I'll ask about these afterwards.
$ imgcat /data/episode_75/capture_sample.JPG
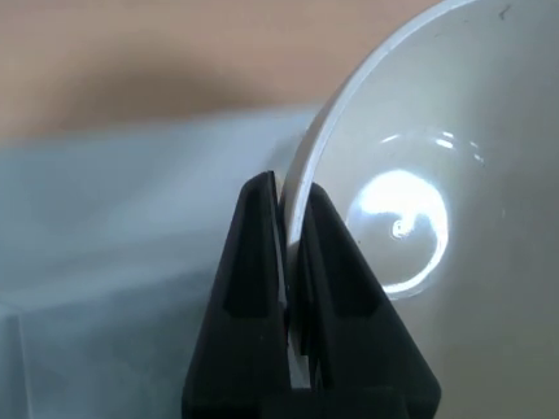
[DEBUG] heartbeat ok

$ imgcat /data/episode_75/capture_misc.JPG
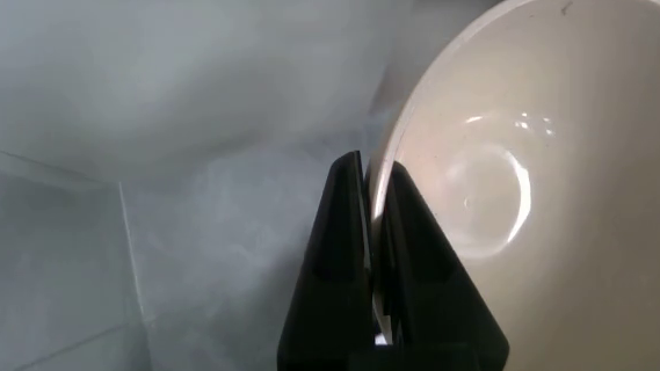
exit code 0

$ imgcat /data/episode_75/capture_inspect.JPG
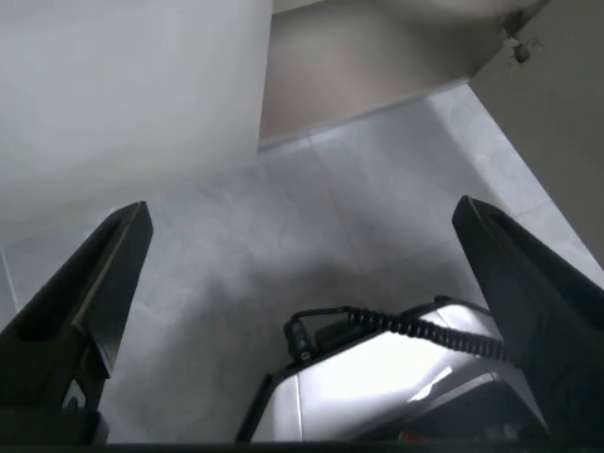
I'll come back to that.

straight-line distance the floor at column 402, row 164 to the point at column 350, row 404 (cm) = 45
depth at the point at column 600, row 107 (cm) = 51
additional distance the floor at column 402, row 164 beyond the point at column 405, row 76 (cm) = 12
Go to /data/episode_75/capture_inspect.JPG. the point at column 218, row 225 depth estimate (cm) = 68
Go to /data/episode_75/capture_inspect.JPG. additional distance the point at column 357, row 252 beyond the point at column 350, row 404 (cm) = 26
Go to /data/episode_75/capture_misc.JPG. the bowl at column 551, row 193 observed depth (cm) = 16
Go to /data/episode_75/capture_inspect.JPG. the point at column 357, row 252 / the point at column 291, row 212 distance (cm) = 13
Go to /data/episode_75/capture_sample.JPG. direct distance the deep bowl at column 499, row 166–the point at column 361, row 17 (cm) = 14
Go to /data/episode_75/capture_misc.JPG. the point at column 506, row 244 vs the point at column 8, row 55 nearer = point at column 506, row 244
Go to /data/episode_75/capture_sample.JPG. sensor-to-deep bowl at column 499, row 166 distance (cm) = 16
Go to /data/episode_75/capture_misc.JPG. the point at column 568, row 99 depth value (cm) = 15
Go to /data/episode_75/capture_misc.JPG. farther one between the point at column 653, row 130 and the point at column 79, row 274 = point at column 79, row 274
